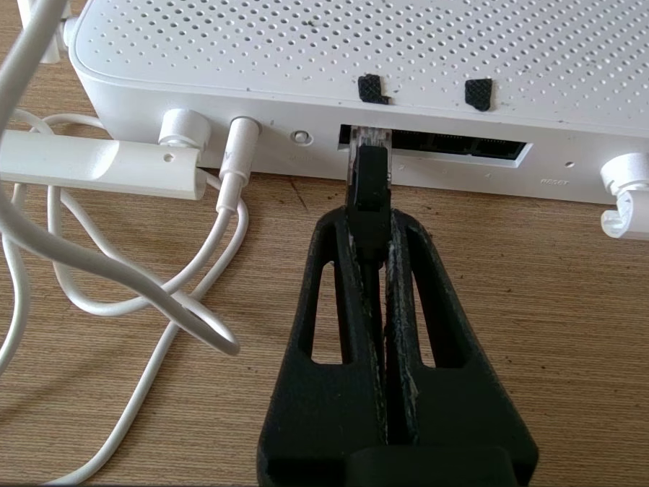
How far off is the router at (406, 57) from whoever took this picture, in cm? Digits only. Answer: 14.1
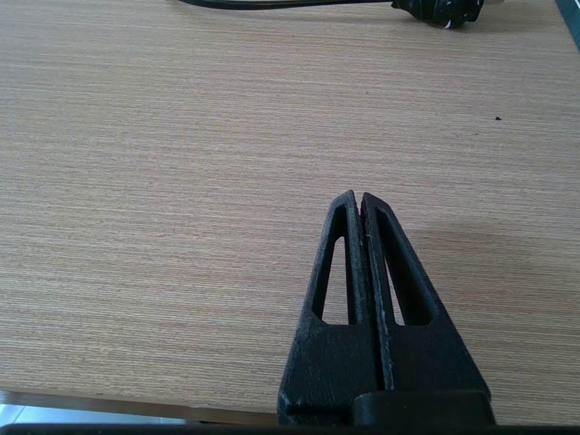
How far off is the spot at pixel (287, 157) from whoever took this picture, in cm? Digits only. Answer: 18.0
